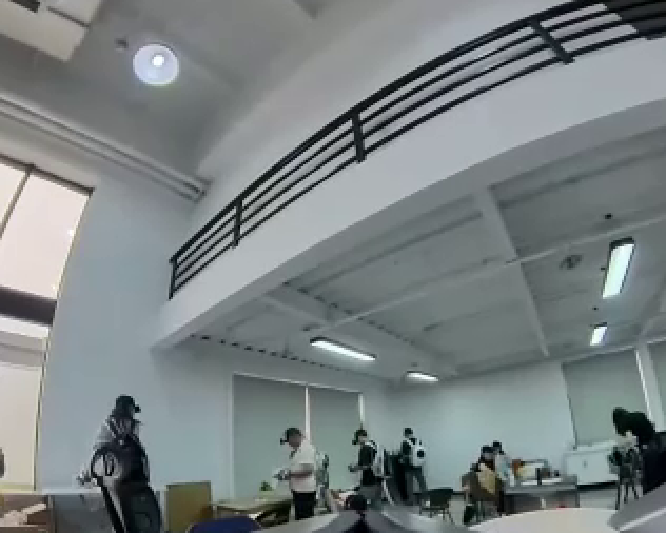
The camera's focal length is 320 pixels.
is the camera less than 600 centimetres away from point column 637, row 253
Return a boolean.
true
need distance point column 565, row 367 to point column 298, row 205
568.1 centimetres
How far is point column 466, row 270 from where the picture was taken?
286.3 centimetres
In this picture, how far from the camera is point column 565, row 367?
489.4 centimetres
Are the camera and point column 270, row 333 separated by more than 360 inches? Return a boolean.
false
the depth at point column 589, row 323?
405.0 centimetres
